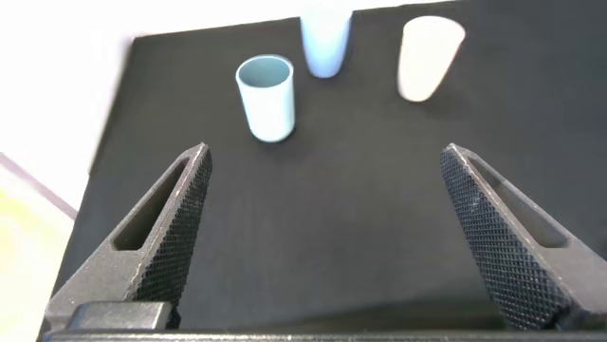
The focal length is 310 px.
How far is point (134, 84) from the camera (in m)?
0.556
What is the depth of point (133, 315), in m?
0.064
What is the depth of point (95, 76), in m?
0.499
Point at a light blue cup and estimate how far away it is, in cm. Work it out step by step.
Position in the image: (325, 22)
Opposite edges: (303, 43), (346, 43)
Span in the image = 346 − 303 = 43 px
Actual span ≈ 6.6 cm
Distance = focal length × actual span ÷ span in the image = 310 × 6.6 ÷ 43 = 47.6 cm
